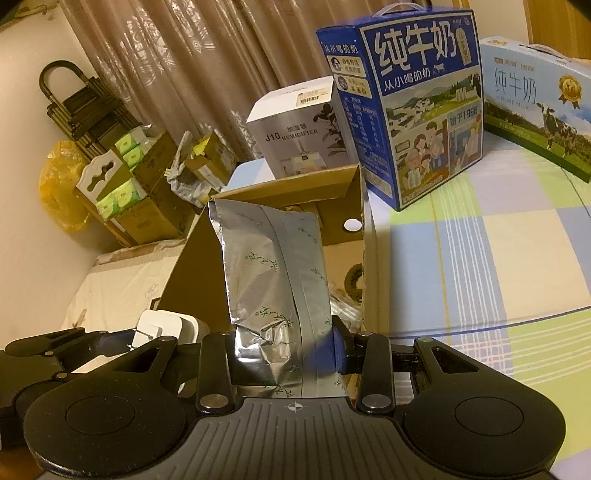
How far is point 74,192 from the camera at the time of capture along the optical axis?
1.005 meters

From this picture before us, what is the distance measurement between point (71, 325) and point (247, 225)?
1516 mm

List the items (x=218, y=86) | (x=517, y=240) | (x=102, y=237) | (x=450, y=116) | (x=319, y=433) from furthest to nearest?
(x=102, y=237) → (x=218, y=86) → (x=450, y=116) → (x=517, y=240) → (x=319, y=433)

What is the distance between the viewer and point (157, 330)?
0.596 feet

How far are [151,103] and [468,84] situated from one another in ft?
5.769

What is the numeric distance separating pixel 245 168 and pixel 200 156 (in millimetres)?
430

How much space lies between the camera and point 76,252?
1.227 meters

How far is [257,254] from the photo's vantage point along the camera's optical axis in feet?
0.418

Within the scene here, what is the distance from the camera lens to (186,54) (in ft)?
3.706

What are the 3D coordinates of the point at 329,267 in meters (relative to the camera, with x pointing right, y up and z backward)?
(0.048, -0.016, -0.388)

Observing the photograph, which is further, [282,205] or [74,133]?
[74,133]

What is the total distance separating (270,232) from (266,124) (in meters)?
0.300

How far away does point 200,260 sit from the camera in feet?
1.120

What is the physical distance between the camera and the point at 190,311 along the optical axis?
0.313 meters

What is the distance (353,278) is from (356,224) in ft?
0.258

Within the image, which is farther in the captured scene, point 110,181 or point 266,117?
point 110,181

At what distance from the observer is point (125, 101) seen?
138.9 cm

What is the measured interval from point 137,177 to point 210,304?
2.786ft

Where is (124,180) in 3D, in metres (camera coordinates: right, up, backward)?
(-0.855, 0.377, -1.155)

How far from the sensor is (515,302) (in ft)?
0.824

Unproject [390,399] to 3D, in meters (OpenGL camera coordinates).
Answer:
(0.023, -0.035, -0.057)

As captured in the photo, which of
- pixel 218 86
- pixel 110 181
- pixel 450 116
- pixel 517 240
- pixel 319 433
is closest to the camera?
pixel 319 433
